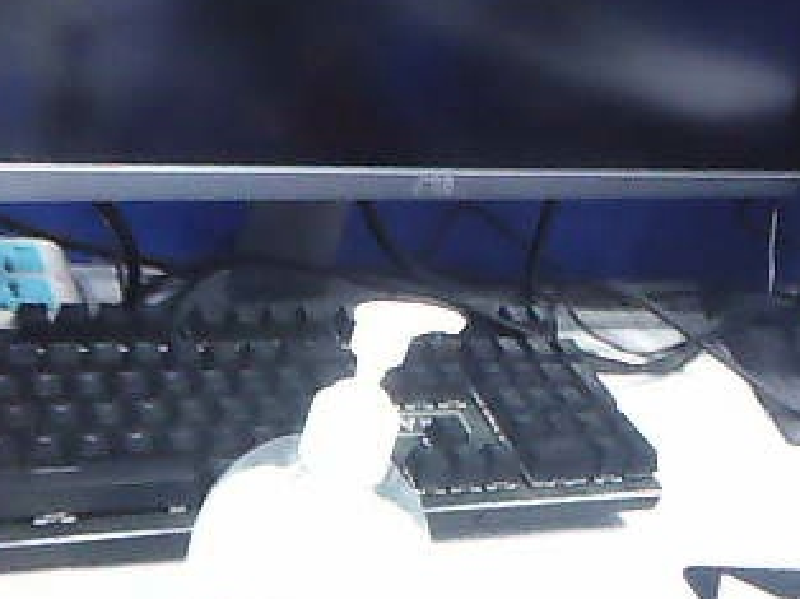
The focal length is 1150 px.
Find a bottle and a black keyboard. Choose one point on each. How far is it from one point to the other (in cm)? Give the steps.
Bottle: pixel (312, 526), depth ≈ 38.2 cm
Black keyboard: pixel (77, 429), depth ≈ 49.0 cm
Gap in the image plane ≈ 10.4 cm
Depth gap = 49.0 - 38.2 = 10.8 cm
Straight-line distance = √(gap in the image plane² + depth gap²) = √(10.4² + 10.8²) = 15.0 cm
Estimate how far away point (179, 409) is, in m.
0.516
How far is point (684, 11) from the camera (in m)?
0.614
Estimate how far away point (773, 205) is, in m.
0.751
